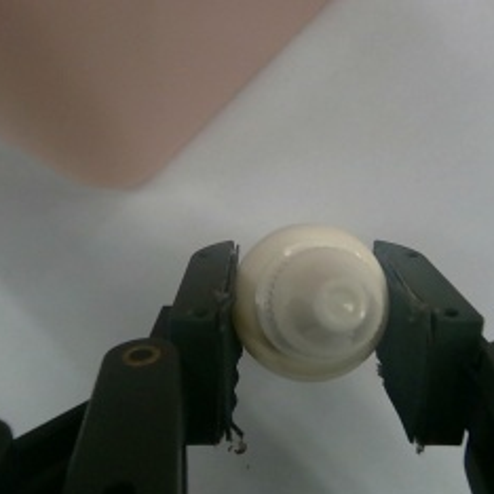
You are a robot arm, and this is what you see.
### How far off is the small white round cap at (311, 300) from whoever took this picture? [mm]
81

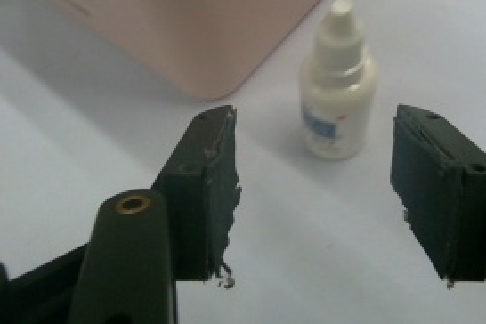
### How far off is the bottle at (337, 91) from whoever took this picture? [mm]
142

